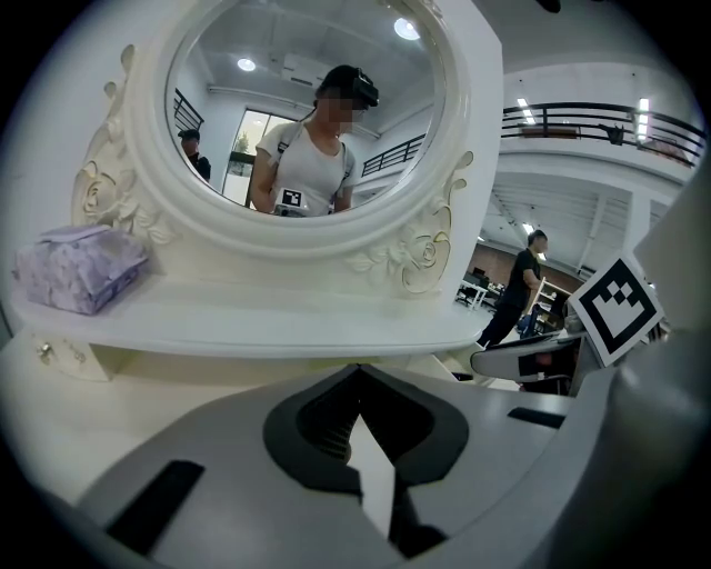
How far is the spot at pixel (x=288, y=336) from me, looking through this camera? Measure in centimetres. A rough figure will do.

About 14 cm.

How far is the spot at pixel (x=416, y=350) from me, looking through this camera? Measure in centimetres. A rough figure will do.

About 18 cm.

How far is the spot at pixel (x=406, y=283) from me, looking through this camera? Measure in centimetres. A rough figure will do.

About 30 cm.

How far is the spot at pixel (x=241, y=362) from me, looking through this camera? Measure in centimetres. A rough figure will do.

About 18 cm.

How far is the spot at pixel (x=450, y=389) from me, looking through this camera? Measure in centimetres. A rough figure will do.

About 7 cm.

